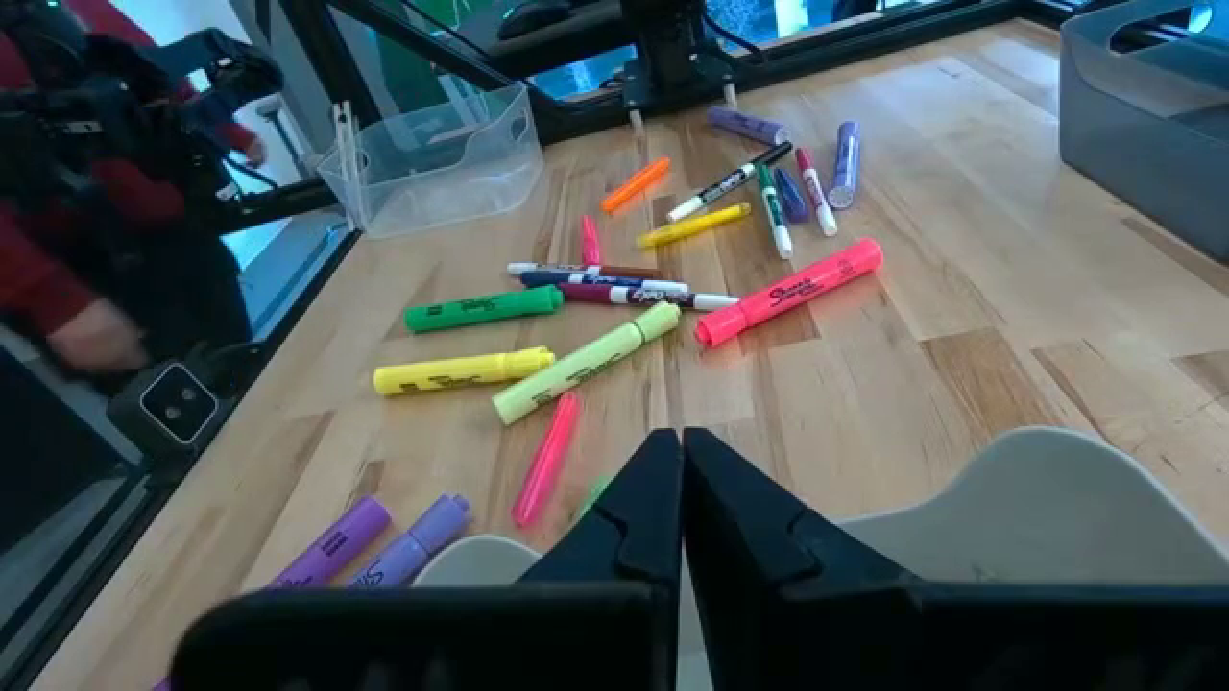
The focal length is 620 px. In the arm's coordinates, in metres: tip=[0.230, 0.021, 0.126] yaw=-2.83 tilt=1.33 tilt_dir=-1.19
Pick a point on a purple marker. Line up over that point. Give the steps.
Purple marker: at (442, 524)
Going straight down, the gripper lands: below the image
Offset right in the image ≈ -0.137 m
Offset up in the image ≈ 0.108 m
Image right, in the arm's axes = (cos(yaw), sin(yaw)) = (cos(-2.83), sin(-2.83)) = (-0.952, -0.307)
Image up, in the arm's axes = (-sin(yaw), cos(yaw)) = (0.307, -0.952)
Move = offset right * image right + offset up * image up = -0.137 * (-0.952, -0.307) + 0.108 * (0.307, -0.952) = (0.164, -0.061) m
Goal = tip + move = (0.230, 0.021) + (0.164, -0.061) = (0.394, -0.040) m
Length of the move = sqrt(0.164^2 + (-0.061)^2) = 0.175 m
Lined up already (within 0.02 m)? 0.175 >= 0.02, so no
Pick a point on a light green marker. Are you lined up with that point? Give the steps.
Light green marker: at (586, 363)
Going straight down, the gripper lands: below the image
Offset right in the image ≈ -0.073 m
Offset up in the image ≈ 0.211 m
Image right, in the arm's axes = (cos(yaw), sin(yaw)) = (cos(-2.83), sin(-2.83)) = (-0.952, -0.307)
Image up, in the arm's axes = (-sin(yaw), cos(yaw)) = (0.307, -0.952)
Move = offset right * image right + offset up * image up = -0.073 * (-0.952, -0.307) + 0.211 * (0.307, -0.952) = (0.134, -0.178) m
Goal = tip + move = (0.230, 0.021) + (0.134, -0.178) = (0.364, -0.157) m
Length of the move = sqrt(0.134^2 + (-0.178)^2) = 0.223 m
Lined up (within 0.02 m)? 0.223 >= 0.02, so no
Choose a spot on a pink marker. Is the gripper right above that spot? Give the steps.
Pink marker: at (548, 459)
Going straight down, the gripper lands: below the image
Offset right in the image ≈ -0.091 m
Offset up in the image ≈ 0.143 m
Image right, in the arm's axes = (cos(yaw), sin(yaw)) = (cos(-2.83), sin(-2.83)) = (-0.952, -0.307)
Image up, in the arm's axes = (-sin(yaw), cos(yaw)) = (0.307, -0.952)
Move = offset right * image right + offset up * image up = -0.091 * (-0.952, -0.307) + 0.143 * (0.307, -0.952) = (0.131, -0.108) m
Goal = tip + move = (0.230, 0.021) + (0.131, -0.108) = (0.361, -0.087) m
Length of the move = sqrt(0.131^2 + (-0.108)^2) = 0.170 m
Lined up (within 0.02 m)? 0.170 >= 0.02, so no
